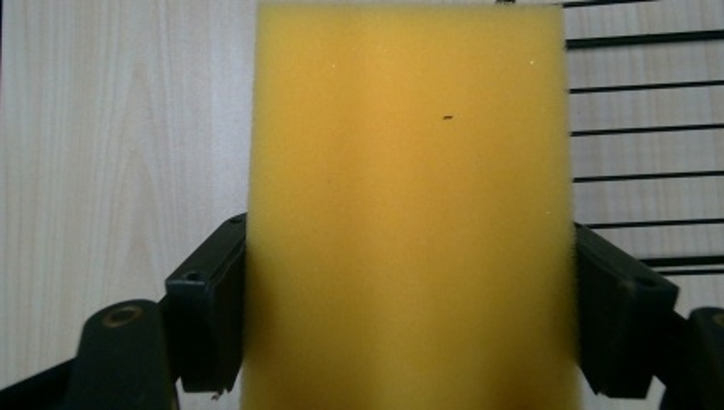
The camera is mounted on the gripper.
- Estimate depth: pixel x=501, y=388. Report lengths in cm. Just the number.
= 7.2
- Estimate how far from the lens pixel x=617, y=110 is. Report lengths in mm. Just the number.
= 175
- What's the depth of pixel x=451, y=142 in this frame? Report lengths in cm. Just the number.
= 7.5
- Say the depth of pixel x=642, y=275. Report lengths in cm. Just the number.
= 6.6
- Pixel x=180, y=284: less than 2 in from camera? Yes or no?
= No
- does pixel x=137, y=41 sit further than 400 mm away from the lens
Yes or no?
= No
